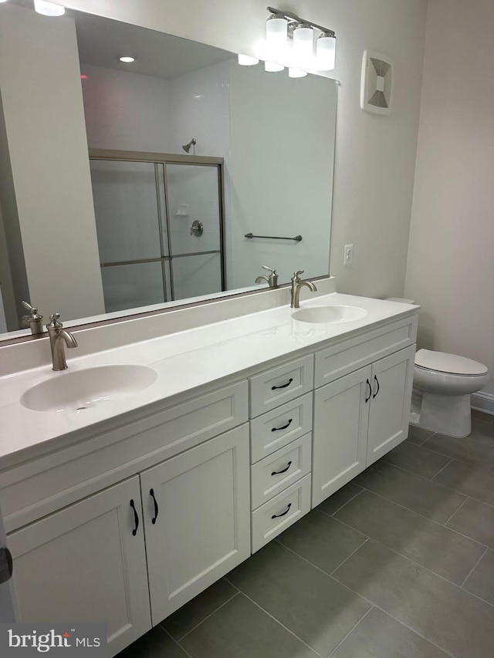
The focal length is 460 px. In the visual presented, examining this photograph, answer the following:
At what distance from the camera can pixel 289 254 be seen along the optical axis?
235 cm

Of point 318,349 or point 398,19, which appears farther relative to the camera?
point 398,19

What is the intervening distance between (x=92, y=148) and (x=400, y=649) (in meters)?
1.89

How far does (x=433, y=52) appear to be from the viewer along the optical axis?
2822mm

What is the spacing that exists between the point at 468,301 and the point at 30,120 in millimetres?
2679

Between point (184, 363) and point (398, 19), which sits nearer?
point (184, 363)

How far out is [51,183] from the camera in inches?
56.6

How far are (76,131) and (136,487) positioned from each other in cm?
111

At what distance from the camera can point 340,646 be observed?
1.44 m

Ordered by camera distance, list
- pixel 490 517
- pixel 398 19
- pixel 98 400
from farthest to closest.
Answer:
pixel 398 19
pixel 490 517
pixel 98 400

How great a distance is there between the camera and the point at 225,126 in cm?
195

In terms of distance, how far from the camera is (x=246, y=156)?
6.82 ft

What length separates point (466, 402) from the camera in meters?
2.71

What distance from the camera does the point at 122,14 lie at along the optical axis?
1504mm

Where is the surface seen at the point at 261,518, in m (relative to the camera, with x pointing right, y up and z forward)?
(0.05, -0.68, 1.63)

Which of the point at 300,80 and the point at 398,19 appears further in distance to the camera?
the point at 398,19

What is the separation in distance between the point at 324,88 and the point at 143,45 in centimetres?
106

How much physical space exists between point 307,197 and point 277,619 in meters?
1.88

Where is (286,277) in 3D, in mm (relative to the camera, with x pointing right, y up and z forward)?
(205, 267, 2354)

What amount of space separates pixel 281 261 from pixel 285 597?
1479 mm

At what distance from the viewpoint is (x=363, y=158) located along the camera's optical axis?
260cm

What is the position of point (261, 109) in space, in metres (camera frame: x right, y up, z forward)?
(0.07, 1.01, 2.10)

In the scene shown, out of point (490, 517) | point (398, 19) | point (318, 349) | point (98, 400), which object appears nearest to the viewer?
point (98, 400)
